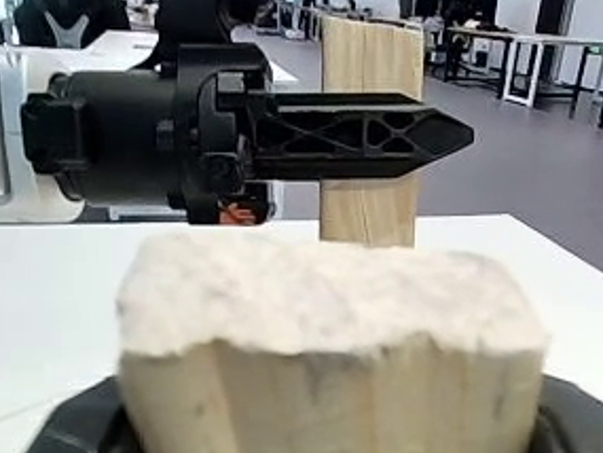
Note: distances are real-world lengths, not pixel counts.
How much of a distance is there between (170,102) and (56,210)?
6.8 cm

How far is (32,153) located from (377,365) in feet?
0.705

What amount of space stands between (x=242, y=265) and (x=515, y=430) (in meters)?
0.037

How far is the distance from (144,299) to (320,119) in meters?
0.170

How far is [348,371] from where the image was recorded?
0.064m

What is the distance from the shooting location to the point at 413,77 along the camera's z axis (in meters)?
0.249

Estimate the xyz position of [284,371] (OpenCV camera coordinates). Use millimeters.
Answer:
(-2, 15, 65)

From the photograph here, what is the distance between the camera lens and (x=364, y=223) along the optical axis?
0.821 feet

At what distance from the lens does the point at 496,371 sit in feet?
0.215

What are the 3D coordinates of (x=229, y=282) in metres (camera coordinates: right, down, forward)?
(-0.008, 0.006, 0.073)

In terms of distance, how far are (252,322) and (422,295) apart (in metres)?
0.019

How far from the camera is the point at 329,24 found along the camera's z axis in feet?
0.798

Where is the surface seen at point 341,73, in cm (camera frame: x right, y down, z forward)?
(1.5, -5.5, 24.9)

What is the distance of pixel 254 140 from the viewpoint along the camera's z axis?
0.233m

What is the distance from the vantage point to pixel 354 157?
0.236 m

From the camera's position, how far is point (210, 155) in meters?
0.230

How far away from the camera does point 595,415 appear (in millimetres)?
71
